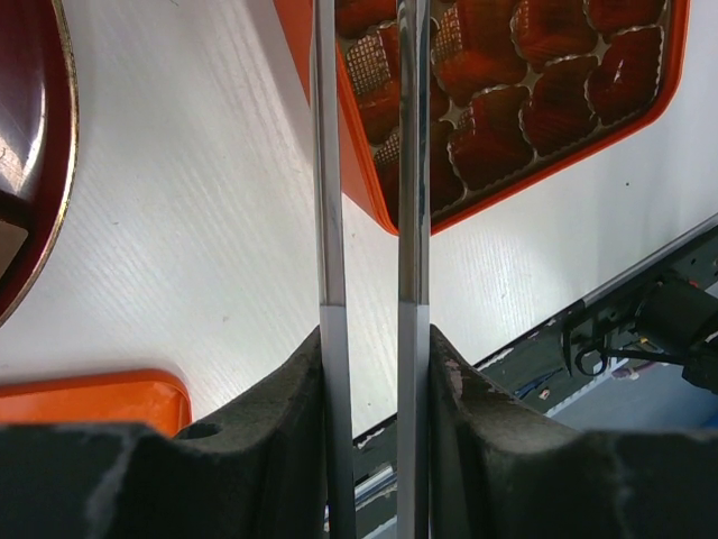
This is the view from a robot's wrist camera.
Figure out whether point 635,156 or point 206,438 is nearer the camera.
1) point 635,156
2) point 206,438
2) point 206,438
Any idea how far point 292,184 is from point 585,262?
1) 25.9 cm
2) 52.4 cm
1) 25.9 cm
How far off is point 412,69 from point 81,144?
1) 15.8 cm
2) 24.5 cm
3) 6.5 cm
4) 10.2 cm
1) 15.8 cm
Is point 412,69 nearer the camera than point 292,184 is?
1) No
2) Yes
2) Yes
Depth comparison between point 12,353 and point 585,262: which is farther?
1) point 12,353
2) point 585,262
2) point 585,262
Say how far point 206,438 is from point 12,353.
1) 21.8 cm
2) 43.3 cm
1) 21.8 cm
I'd like the distance from the camera to point 81,144.
1) 20.5 cm
2) 57.5 cm
3) 34.3 cm
1) 20.5 cm
